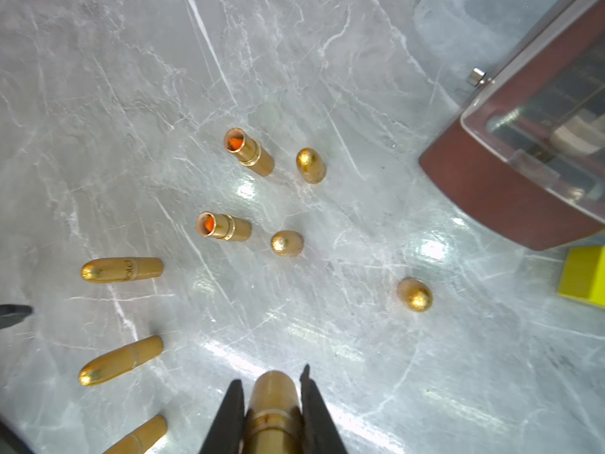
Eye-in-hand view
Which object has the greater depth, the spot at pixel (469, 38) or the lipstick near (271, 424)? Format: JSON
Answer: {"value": "spot at pixel (469, 38)"}
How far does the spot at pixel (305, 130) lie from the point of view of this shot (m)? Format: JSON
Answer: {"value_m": 0.240}
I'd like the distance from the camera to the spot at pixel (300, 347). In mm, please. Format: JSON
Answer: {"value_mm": 227}
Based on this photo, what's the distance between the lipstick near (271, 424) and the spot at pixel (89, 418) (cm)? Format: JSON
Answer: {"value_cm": 31.5}
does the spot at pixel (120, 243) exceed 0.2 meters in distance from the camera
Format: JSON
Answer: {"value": true}
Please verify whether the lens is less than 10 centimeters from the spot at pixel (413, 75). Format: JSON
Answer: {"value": false}
